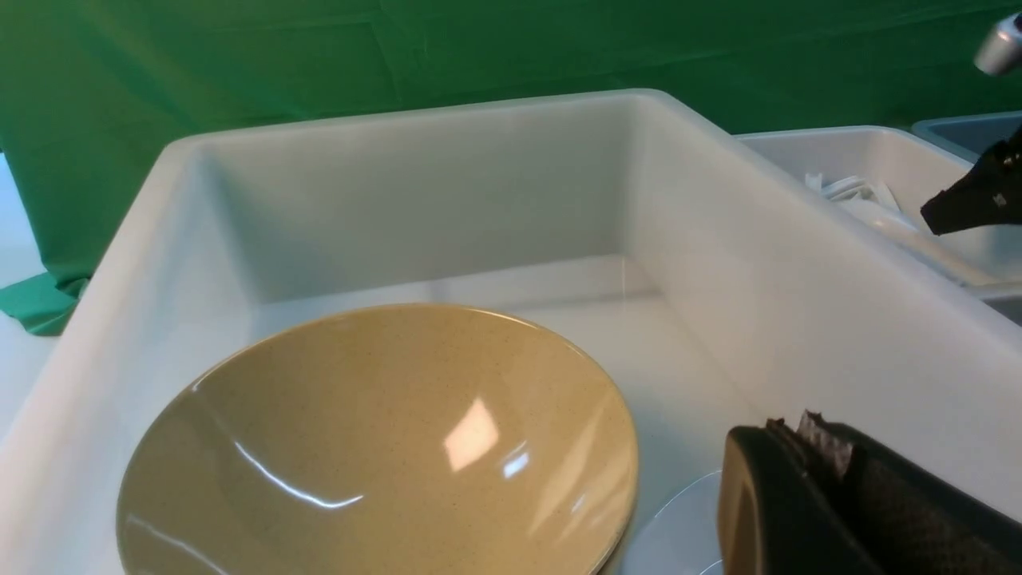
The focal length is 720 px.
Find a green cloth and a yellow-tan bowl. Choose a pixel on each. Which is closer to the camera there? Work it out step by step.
Green cloth: at (318, 64), depth ≈ 59.0 cm
Yellow-tan bowl: at (382, 446), depth ≈ 41.2 cm
Depths: 41.2 < 59.0
Answer: yellow-tan bowl
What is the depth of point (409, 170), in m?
0.582
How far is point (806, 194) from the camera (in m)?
0.422
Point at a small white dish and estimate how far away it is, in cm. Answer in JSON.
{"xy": [679, 536], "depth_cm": 38.3}
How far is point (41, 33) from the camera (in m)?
0.537
